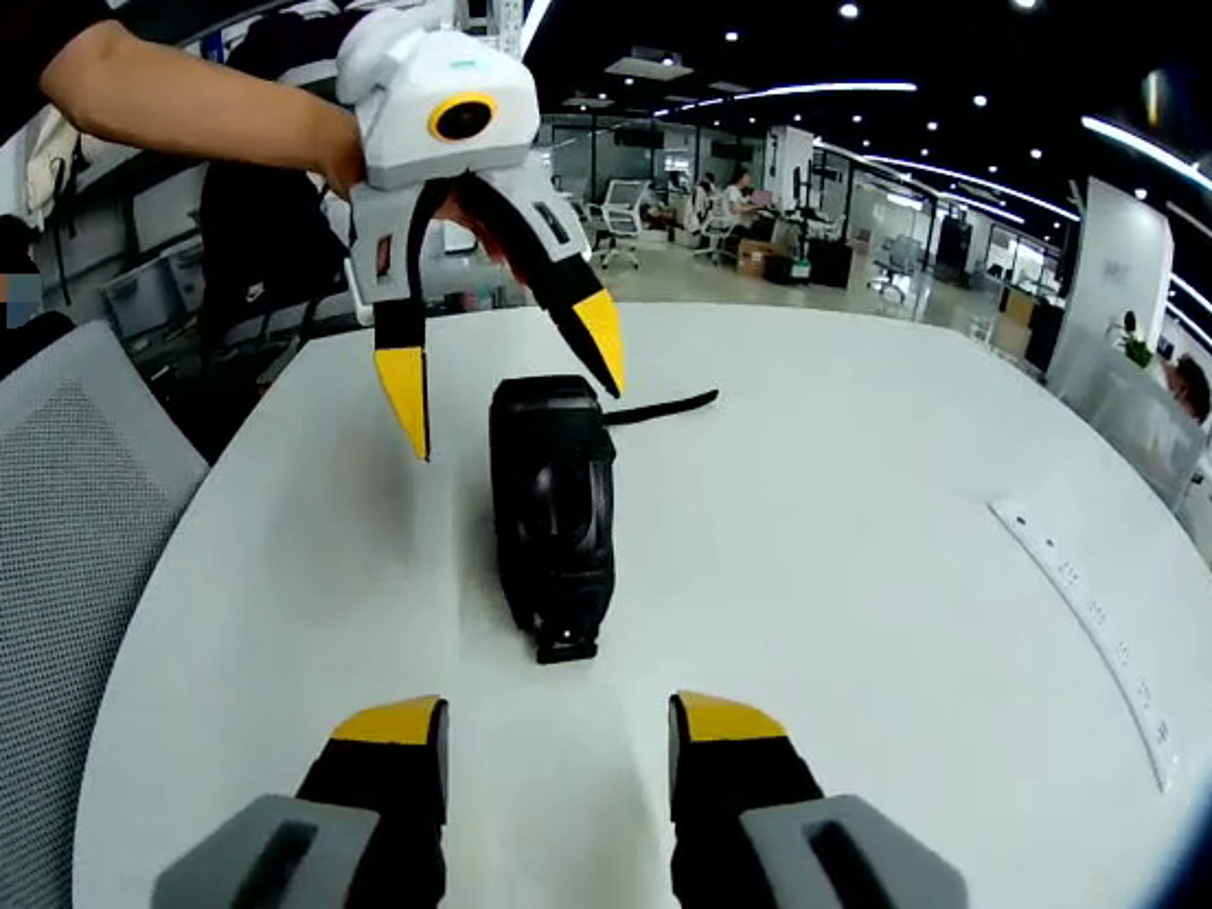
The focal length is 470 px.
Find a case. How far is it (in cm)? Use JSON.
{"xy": [553, 487], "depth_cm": 15.8}
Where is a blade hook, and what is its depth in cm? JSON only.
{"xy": [564, 645], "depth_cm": 16.9}
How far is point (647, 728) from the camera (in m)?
0.150
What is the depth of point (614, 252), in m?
4.155
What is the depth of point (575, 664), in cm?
17.2
